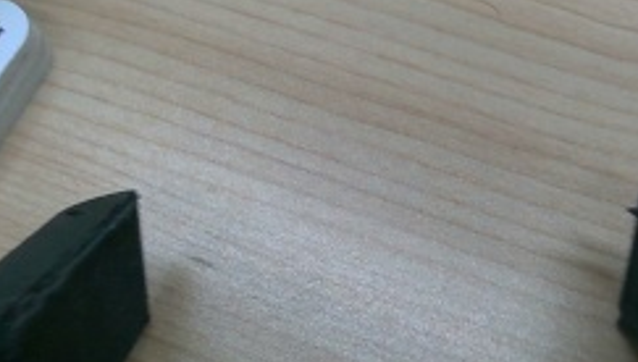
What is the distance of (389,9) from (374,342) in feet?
0.244

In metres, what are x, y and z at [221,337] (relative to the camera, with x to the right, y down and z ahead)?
(-0.017, 0.027, 0.100)

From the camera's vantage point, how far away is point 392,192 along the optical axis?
0.111m

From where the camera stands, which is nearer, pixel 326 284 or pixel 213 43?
pixel 326 284

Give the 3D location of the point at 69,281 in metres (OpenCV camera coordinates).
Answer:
(-0.028, 0.011, 0.065)

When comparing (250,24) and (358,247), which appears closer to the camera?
(358,247)

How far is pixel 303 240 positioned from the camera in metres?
0.108

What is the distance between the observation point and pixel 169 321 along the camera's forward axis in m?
0.102

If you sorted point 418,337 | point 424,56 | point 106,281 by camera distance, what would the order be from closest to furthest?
point 106,281, point 418,337, point 424,56

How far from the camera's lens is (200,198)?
4.41 inches

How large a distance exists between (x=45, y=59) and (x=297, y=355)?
3.26 inches

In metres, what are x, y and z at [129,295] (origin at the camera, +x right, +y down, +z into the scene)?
(-0.027, 0.016, 0.082)

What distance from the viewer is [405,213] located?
0.358 feet

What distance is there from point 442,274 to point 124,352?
5.5cm

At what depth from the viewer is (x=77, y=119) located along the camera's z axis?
0.395 feet

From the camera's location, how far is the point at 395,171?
113 mm

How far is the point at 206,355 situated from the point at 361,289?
0.096 feet

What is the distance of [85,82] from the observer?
124 millimetres

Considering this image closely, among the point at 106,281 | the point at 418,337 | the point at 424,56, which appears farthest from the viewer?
the point at 424,56

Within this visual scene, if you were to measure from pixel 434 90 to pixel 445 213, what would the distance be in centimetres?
2.8

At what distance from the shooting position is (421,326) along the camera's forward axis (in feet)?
0.328

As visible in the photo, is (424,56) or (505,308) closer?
(505,308)

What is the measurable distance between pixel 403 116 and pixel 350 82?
1.4 cm
